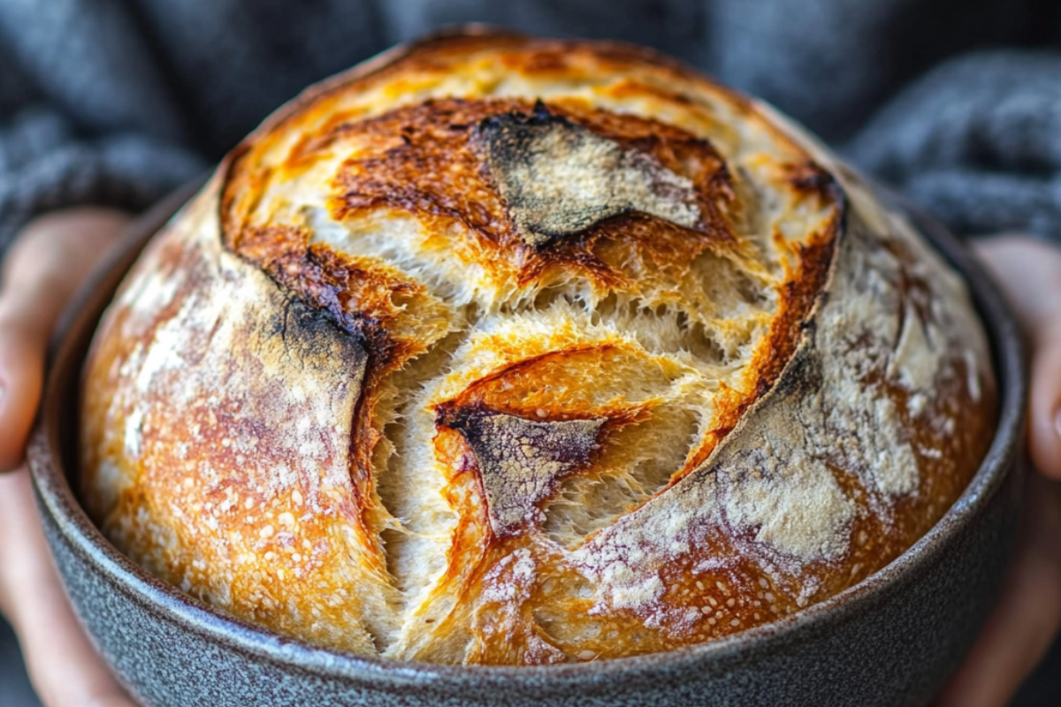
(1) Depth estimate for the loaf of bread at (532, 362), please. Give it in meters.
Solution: Around 0.310 m.
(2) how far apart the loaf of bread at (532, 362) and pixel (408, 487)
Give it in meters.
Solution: Around 0.038 m.
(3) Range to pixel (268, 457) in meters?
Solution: Around 0.308 m.
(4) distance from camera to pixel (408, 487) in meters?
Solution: Around 0.310 m.
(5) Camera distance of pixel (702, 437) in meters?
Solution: Around 0.311 m.
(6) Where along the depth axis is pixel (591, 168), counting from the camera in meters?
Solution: Around 0.335 m.
